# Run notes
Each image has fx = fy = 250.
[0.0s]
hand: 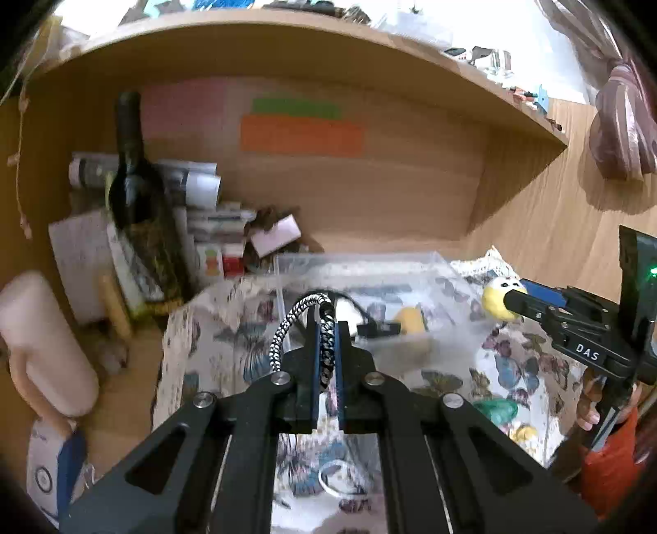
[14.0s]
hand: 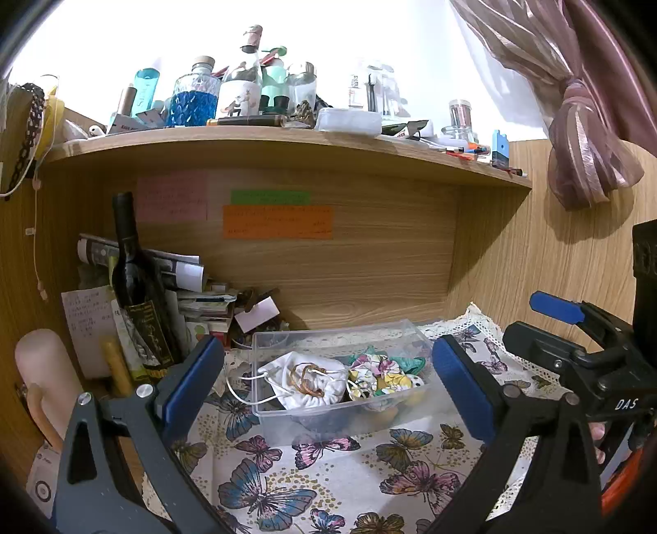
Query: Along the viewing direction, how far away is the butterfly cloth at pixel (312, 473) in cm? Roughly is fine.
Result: The range from the camera to the butterfly cloth at pixel (312, 473) is 20 centimetres.
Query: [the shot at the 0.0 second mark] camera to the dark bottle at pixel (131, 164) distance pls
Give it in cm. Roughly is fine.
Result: The camera depth at the dark bottle at pixel (131, 164) is 17 centimetres.
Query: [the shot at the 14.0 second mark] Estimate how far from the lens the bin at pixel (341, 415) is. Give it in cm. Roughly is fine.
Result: Seen from the camera, the bin at pixel (341, 415) lies at a depth of 24 centimetres.
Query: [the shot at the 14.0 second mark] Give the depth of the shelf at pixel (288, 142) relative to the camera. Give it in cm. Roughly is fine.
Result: The camera depth at the shelf at pixel (288, 142) is 23 centimetres.
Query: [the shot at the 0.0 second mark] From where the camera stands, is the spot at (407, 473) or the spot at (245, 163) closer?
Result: The spot at (407, 473) and the spot at (245, 163) differ in depth, and the closer of them is the spot at (407, 473).
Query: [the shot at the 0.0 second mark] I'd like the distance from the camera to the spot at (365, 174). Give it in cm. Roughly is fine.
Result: The camera sees the spot at (365, 174) at a depth of 43 centimetres.
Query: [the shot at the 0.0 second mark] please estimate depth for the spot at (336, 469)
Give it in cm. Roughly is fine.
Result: The distance between the camera and the spot at (336, 469) comes out to 17 centimetres.
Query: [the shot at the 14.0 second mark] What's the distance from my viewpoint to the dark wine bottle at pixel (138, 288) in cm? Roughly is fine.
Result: The estimated depth of the dark wine bottle at pixel (138, 288) from the camera is 24 centimetres.
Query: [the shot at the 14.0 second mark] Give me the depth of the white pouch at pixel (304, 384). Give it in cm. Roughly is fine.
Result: The estimated depth of the white pouch at pixel (304, 384) from the camera is 26 centimetres.
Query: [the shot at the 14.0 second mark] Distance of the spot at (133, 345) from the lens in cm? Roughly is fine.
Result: The distance from the camera to the spot at (133, 345) is 27 centimetres.
